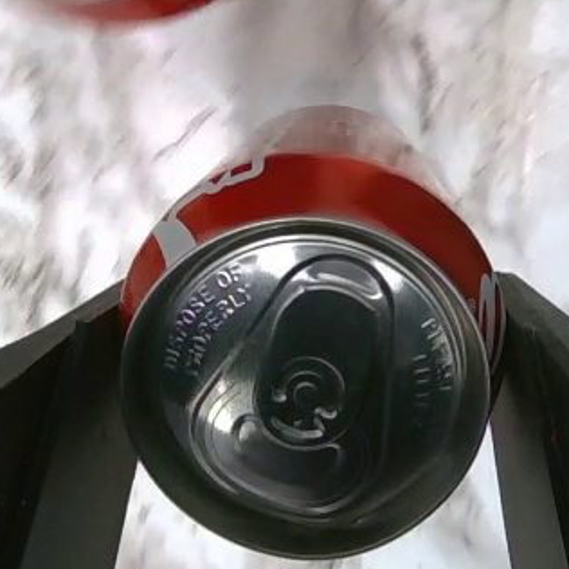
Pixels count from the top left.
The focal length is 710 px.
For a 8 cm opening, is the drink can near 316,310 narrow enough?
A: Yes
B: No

A

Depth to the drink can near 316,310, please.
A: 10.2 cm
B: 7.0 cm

A

